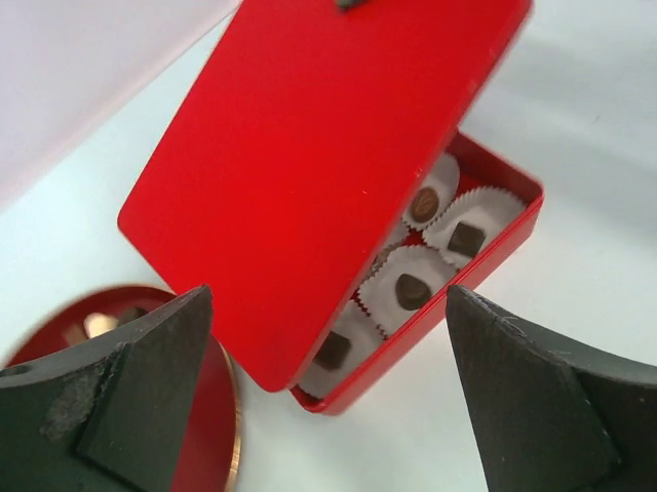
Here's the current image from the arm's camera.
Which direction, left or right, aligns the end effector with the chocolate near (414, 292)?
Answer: right
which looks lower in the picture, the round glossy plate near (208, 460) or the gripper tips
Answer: the round glossy plate near (208, 460)
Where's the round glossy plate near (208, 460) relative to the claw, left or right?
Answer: left
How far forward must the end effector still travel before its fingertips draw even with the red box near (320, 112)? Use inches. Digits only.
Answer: 5.0
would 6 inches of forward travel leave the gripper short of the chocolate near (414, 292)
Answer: no
